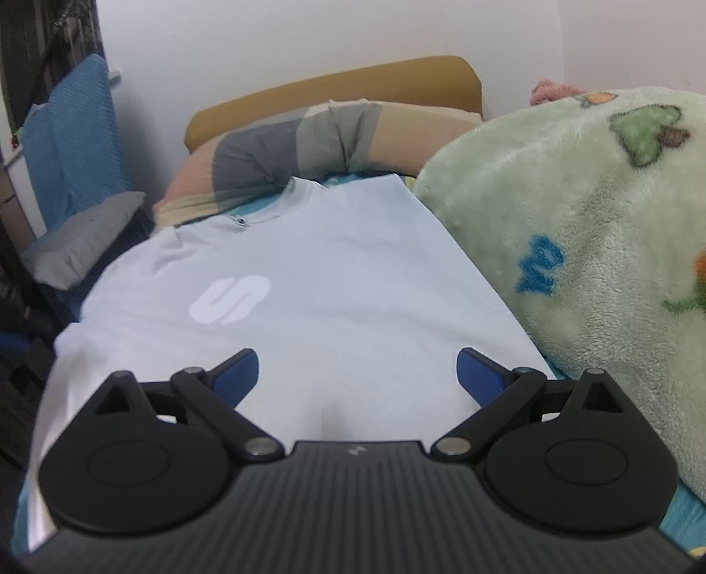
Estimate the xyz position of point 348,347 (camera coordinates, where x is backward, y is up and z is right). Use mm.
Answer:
(-244, -54, -8)

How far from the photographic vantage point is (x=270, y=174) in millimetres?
535

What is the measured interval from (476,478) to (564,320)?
0.700 feet

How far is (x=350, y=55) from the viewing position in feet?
2.588

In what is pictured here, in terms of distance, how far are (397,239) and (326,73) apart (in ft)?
2.490

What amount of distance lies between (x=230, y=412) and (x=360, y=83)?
86.5 cm

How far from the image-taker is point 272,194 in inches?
22.02

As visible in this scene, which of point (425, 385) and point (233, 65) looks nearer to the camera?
point (425, 385)

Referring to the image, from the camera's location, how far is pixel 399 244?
0.995ft

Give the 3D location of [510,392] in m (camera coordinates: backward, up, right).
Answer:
(-0.075, -0.031, 0.039)

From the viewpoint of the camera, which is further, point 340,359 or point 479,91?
point 479,91

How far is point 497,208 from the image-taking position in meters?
0.252

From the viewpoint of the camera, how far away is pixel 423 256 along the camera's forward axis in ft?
0.920

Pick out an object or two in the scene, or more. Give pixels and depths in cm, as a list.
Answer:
- white logo [230,299]: 31.7 cm
- tan headboard [335,88]: 75.3 cm
- striped pillow [308,137]: 53.5 cm
- pale blue T-shirt [335,264]: 32.1 cm
- fluffy green blanket [595,247]: 19.7 cm

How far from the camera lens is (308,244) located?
36.1 centimetres

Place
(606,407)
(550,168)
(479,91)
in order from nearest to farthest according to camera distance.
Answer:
(606,407) → (550,168) → (479,91)

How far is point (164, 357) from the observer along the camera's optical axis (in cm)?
27.1

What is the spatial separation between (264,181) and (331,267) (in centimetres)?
30.3
